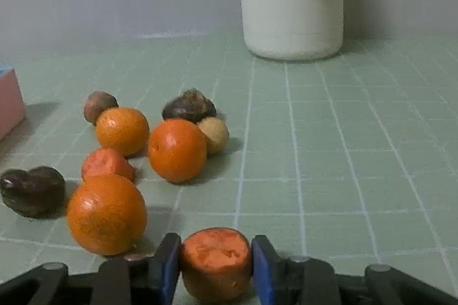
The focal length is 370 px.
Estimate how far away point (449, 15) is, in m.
0.458
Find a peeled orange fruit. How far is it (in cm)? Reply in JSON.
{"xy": [216, 267], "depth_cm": 12.6}
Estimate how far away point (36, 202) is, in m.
0.205
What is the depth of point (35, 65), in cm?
57.2
